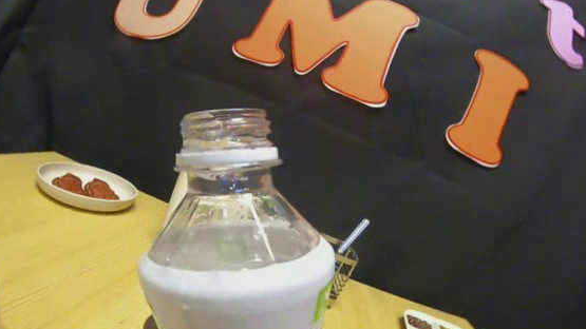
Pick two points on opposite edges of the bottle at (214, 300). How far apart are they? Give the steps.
Actual size ≈ 4.9 cm
Edge pixels: (144, 291), (322, 314)
Size in the image = √((322 − 144)² + (314 − 291)²) = 179 px
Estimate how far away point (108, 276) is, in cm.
34.5
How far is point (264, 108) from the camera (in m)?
0.691
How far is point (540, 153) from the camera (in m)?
0.600
